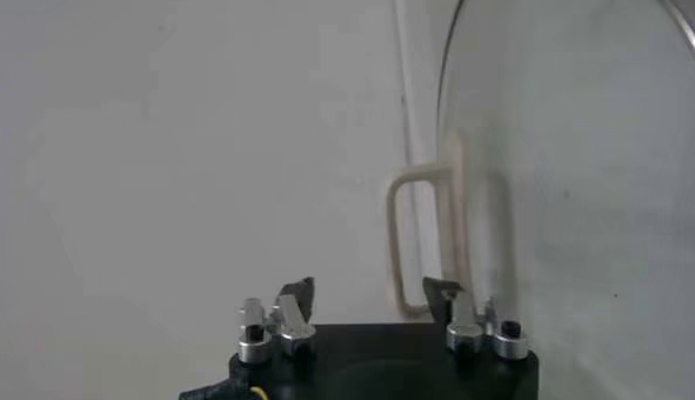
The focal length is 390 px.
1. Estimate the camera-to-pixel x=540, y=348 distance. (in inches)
8.0 inches
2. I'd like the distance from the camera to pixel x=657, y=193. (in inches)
4.6 inches
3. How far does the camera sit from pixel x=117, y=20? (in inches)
20.3 inches
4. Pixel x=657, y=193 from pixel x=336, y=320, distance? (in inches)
19.3 inches
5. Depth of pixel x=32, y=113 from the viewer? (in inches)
20.5 inches
